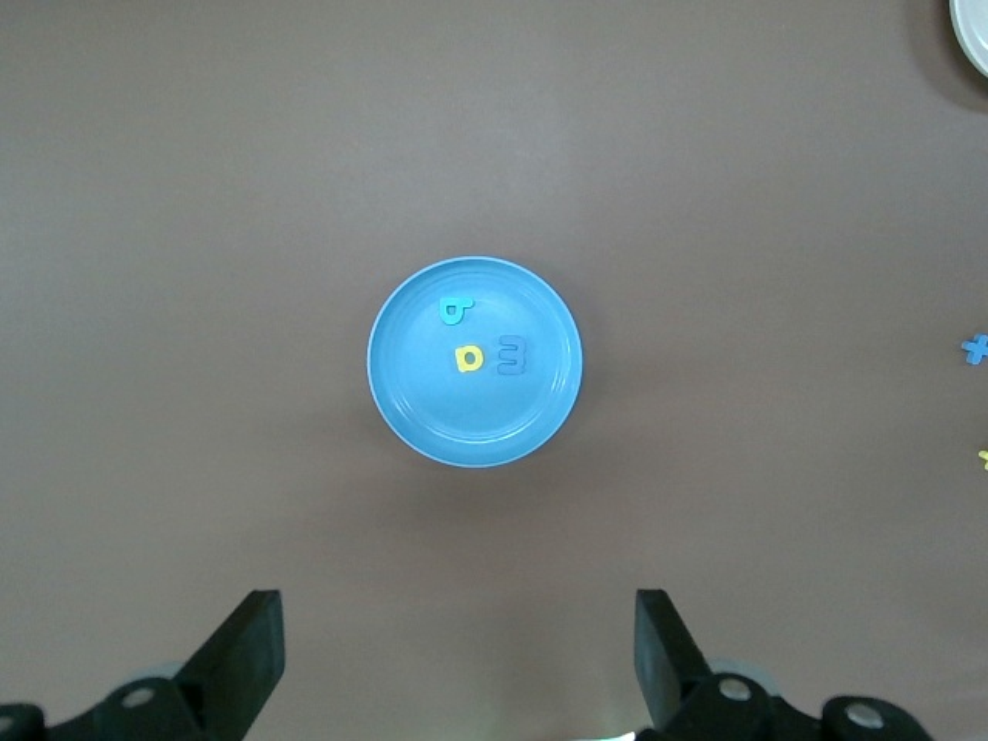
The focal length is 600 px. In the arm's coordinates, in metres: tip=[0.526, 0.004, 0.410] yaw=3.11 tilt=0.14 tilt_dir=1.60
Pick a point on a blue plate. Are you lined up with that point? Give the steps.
Blue plate: pixel (474, 355)
Spot straight below the gripper: (483, 346)
Gap right in the picture ≈ -0.009 m
Gap up in the picture ≈ -0.009 m
Picture right, in the arm's axes = (cos(yaw), sin(yaw)) = (cos(3.11), sin(3.11)) = (-1.000, 0.032)
Picture up, in the arm's axes = (-sin(yaw), cos(yaw)) = (-0.032, -1.000)
Move = gap right * picture right + gap up * picture up = -0.009 * (-1.000, 0.032) + (-0.009) * (-0.032, -1.000) = (0.009, 0.009) m
Target = tip + move = (0.526, 0.004) + (0.009, 0.009) = (0.535, 0.013) m
Distance to move = sqrt(0.009^2 + 0.009^2) = 0.013 m
Lined up (within 0.02 m)? 0.013 < 0.02, so yes
